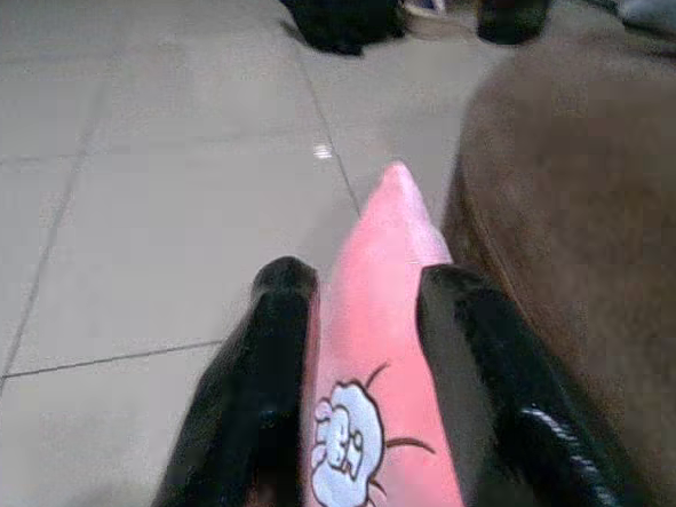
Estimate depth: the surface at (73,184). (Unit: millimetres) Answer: about 929 millimetres
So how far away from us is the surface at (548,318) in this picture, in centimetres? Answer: about 25.3 centimetres
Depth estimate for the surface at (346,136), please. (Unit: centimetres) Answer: about 105.4 centimetres
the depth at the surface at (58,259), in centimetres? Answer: about 80.0 centimetres
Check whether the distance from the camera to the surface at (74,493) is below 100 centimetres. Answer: yes
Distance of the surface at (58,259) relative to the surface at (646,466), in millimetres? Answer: about 863 millimetres
